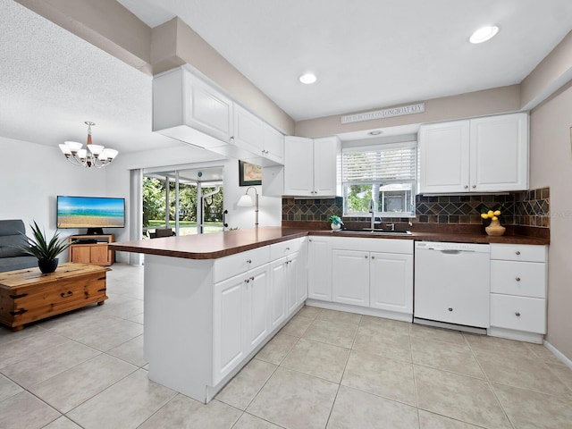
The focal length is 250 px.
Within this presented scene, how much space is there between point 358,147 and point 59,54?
3266 millimetres

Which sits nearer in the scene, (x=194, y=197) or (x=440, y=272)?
(x=440, y=272)

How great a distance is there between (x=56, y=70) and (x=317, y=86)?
2464 millimetres

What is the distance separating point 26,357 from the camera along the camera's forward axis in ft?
6.45

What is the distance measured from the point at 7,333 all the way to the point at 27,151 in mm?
3953

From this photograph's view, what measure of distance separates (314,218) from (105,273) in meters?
2.81

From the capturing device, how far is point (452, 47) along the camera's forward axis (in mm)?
1944

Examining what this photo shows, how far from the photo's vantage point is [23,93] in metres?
2.76

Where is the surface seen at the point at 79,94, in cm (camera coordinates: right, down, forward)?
(-231, -134, 279)

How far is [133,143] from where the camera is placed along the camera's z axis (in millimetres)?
4848

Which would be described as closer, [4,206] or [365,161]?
[365,161]

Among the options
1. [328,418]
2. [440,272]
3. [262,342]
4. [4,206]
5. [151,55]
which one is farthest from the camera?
[4,206]

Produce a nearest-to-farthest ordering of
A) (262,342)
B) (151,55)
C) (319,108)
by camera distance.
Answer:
1. (151,55)
2. (262,342)
3. (319,108)

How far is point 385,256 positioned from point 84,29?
9.53ft

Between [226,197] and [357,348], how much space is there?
3.29m

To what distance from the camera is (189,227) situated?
17.9 feet

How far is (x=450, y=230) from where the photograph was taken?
296 centimetres

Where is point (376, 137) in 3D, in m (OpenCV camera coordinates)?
(1.22, -1.04, 3.37)

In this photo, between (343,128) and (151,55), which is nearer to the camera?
(151,55)

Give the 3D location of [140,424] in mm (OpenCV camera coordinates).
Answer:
(-770, 1116, 1326)

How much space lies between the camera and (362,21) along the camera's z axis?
170cm

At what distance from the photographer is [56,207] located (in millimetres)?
5059

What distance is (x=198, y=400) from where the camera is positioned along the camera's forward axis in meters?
1.51
